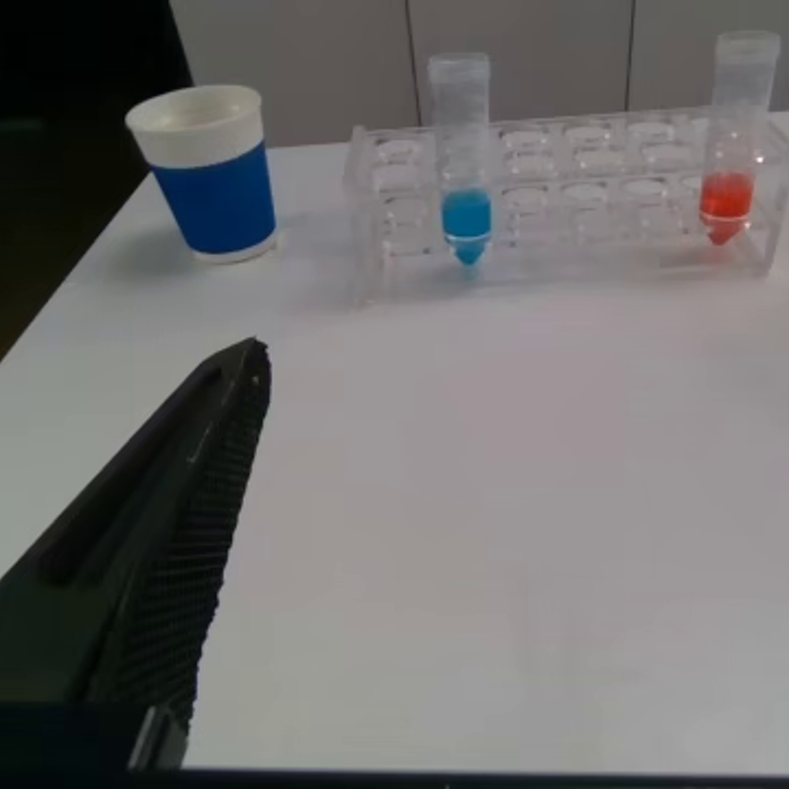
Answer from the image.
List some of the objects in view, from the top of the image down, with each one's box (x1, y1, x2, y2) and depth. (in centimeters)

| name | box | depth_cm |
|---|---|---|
| tube with red liquid | [699, 31, 780, 245] | 34.4 |
| tube with blue liquid | [427, 53, 491, 265] | 35.6 |
| blue and white cup | [125, 85, 276, 263] | 40.2 |

